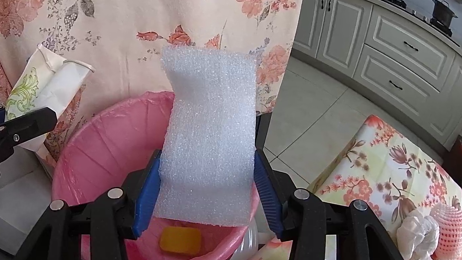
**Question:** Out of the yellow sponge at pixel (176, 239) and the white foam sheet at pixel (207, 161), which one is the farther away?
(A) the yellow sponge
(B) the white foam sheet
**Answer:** A

